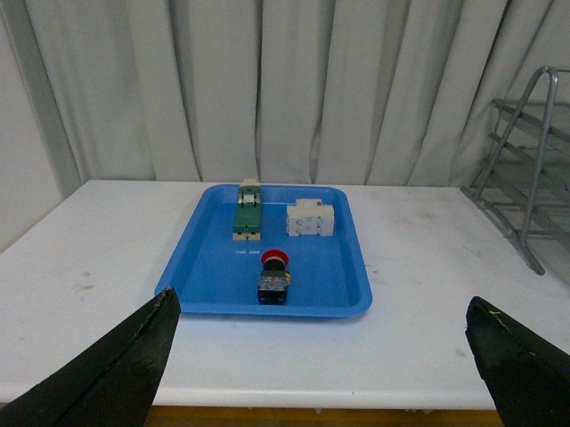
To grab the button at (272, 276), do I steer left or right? left
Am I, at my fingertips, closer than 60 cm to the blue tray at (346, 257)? yes
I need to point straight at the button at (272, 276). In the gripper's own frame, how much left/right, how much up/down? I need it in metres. 0.023 m left / 0.222 m down
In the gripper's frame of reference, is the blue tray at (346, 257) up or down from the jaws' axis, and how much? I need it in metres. 0.242 m down
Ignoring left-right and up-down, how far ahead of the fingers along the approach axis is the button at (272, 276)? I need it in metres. about 0.281 m
